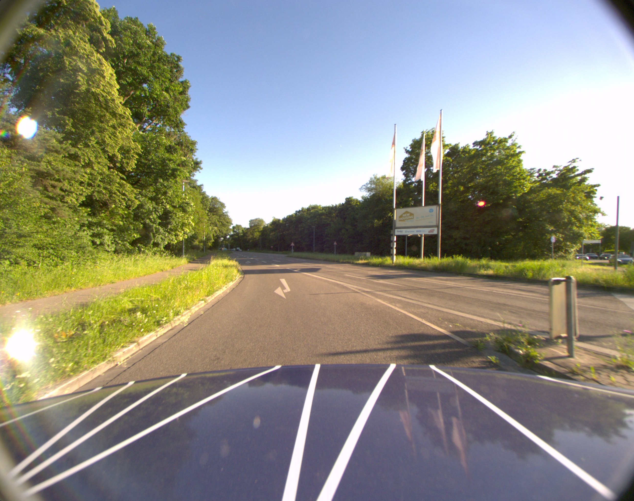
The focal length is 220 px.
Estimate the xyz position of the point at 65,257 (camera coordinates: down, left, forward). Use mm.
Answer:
(218, 11042, 9740)

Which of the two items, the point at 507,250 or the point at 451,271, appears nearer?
the point at 451,271

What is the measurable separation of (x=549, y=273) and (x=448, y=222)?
23.3 metres

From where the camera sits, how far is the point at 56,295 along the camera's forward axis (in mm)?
7123

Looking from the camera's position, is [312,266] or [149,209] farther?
[312,266]

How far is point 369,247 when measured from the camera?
150ft

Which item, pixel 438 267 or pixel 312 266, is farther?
pixel 312 266

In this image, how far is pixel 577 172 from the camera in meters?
30.0

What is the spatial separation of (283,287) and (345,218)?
2201 inches

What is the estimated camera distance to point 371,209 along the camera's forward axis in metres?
44.4

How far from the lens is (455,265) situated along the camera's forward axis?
12689 mm

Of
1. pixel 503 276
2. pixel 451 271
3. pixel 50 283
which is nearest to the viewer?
pixel 50 283

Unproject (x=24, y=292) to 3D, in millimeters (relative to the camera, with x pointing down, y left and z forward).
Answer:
(1184, 8850, 6704)

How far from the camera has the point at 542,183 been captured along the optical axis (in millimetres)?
29701

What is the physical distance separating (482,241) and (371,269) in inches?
836

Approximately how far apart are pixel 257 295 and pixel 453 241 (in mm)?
30010

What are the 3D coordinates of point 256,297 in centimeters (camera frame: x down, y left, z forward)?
(162, 226, 811)

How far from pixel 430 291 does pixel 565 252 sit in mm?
35129

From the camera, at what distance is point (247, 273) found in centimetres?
1582

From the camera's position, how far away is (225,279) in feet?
33.5

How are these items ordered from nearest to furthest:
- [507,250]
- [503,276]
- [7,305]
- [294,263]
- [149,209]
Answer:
[7,305] < [503,276] < [149,209] < [294,263] < [507,250]

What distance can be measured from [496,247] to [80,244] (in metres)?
39.5

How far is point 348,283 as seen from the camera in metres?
10.9
